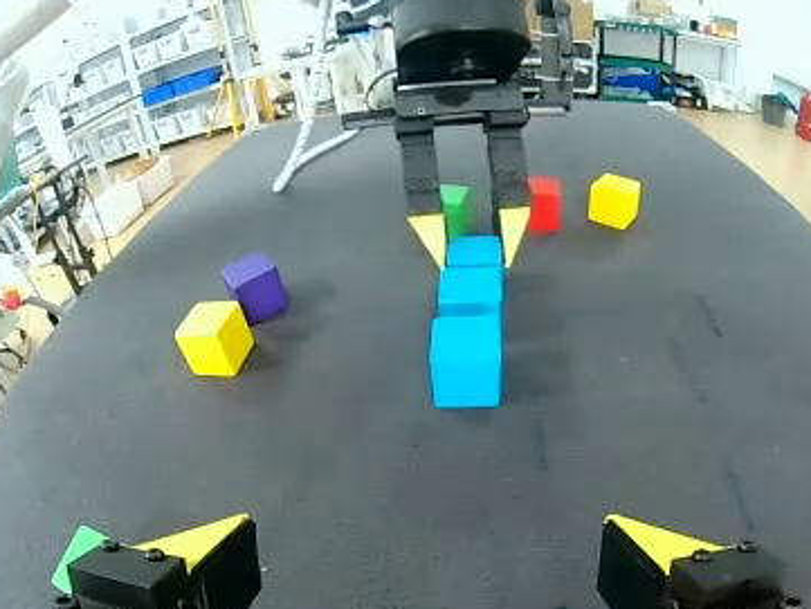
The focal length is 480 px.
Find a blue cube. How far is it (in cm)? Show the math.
Position in the image: (463, 340)
Opposite edges: (465, 317), (465, 407)
Size in pixels = 407 - 317 = 90 px
True size ~ 4.1 cm
Depth = focal length * true size / size in pixels = 480 * 4.1 / 90 = 21.9 cm
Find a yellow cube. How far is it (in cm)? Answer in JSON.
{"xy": [214, 338], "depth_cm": 22.6}
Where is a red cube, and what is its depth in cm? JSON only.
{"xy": [544, 187], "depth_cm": 32.3}
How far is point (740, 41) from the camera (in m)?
3.167
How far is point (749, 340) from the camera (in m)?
0.234
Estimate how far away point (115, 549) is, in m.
0.065
